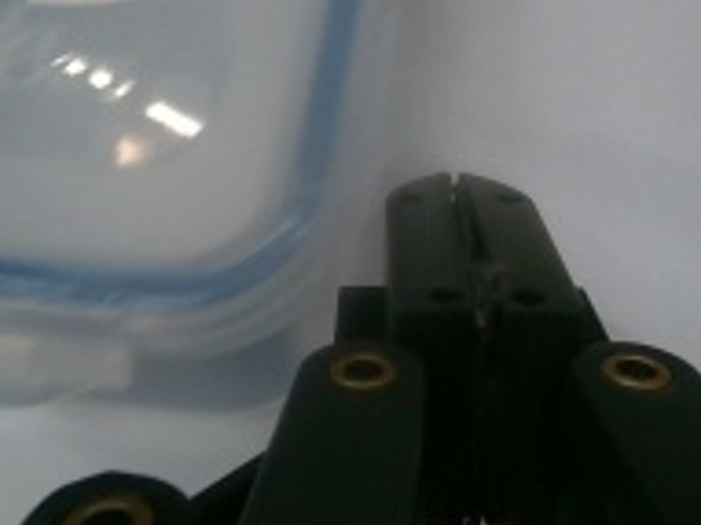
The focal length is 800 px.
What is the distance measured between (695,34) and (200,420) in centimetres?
13.4

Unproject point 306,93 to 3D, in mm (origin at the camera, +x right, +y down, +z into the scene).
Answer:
(-6, -22, 105)

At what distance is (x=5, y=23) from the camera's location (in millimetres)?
109

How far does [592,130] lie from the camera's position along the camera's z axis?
161mm

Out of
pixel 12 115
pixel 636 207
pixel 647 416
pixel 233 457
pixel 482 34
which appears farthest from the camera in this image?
pixel 482 34

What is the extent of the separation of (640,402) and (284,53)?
0.219 feet

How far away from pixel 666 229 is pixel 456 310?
9.2 centimetres

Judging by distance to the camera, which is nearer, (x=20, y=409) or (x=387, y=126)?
(x=20, y=409)

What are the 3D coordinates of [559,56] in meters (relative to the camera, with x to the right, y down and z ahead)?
(0.046, -0.045, 0.172)

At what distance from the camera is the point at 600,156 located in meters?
0.158

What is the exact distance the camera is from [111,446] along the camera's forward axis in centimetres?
13.3

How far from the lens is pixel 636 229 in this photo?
0.490 feet

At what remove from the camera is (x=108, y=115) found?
10.2 cm

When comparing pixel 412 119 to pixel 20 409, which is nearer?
pixel 20 409

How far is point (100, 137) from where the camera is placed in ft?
0.330

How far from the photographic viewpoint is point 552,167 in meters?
0.157

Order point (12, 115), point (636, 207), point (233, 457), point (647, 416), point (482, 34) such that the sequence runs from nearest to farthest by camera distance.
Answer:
point (647, 416) → point (12, 115) → point (233, 457) → point (636, 207) → point (482, 34)

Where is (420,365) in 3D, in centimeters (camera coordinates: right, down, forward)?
(0.6, 0.9, 6.9)

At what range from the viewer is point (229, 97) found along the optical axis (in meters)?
0.104

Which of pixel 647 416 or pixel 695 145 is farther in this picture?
pixel 695 145

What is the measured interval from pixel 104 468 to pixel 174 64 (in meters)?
0.066

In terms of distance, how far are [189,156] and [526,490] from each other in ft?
0.183
